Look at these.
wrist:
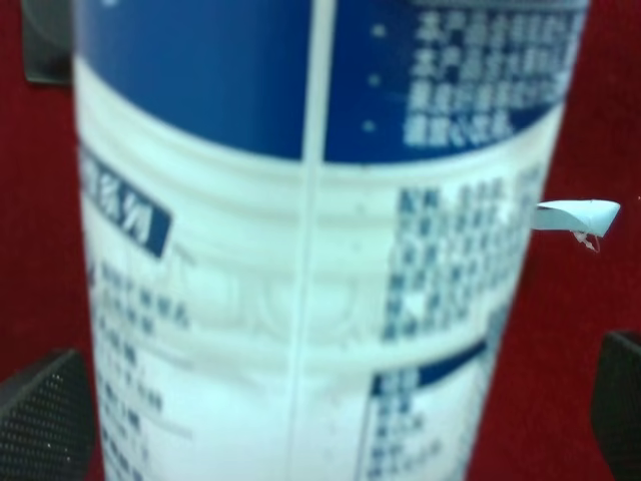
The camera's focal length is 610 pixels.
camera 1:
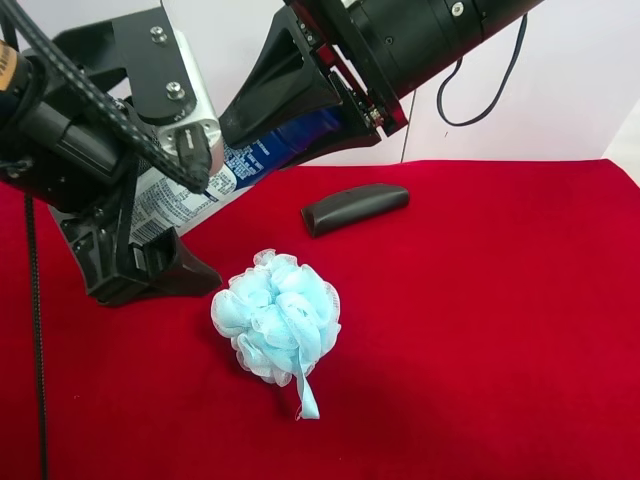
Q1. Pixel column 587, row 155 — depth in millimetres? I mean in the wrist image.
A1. 347 millimeters

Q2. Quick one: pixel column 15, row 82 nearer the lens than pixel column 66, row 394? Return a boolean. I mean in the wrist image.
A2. false

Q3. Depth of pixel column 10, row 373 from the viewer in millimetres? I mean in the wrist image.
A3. 381 millimeters

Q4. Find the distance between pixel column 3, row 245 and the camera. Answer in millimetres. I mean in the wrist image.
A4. 393 millimeters

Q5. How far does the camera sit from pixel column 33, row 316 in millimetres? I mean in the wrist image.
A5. 384 millimeters

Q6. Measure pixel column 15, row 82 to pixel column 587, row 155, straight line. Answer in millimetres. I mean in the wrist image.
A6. 362 millimeters

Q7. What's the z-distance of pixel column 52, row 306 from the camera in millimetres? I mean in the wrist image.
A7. 383 millimeters

